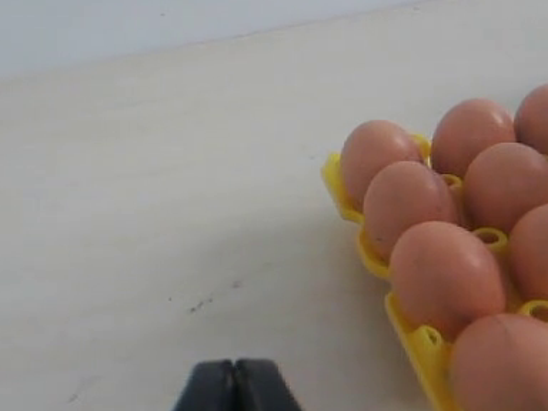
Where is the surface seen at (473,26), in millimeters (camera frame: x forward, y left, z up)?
(632, -172, 155)

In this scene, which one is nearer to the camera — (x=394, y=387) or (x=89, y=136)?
(x=394, y=387)

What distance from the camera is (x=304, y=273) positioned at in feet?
1.24

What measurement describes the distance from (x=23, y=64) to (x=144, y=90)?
0.444 ft

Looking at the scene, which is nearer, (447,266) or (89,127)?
(447,266)

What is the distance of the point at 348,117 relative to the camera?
0.52 metres

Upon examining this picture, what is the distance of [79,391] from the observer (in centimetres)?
32.8

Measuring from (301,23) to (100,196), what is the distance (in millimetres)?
304

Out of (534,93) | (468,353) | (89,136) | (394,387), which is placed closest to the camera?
(468,353)

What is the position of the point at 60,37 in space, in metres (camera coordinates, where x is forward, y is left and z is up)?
(0.639, 0.196, 0.154)

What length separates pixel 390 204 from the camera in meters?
0.31

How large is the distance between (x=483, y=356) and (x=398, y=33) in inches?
17.44

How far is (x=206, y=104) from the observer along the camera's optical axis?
1.852 ft

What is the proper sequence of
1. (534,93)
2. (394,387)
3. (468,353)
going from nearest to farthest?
(468,353) < (394,387) < (534,93)

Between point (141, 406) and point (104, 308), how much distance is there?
0.07 metres

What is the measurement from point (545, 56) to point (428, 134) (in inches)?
5.89

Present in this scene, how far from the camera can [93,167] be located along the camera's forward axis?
49.9cm

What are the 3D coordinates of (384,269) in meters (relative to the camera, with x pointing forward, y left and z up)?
(0.326, -0.051, -0.029)

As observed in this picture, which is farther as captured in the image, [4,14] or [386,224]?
[4,14]

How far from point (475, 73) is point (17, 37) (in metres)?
0.40

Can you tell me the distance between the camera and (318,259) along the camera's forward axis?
388 millimetres

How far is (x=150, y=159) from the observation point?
1.638ft

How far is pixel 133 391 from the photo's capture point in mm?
324
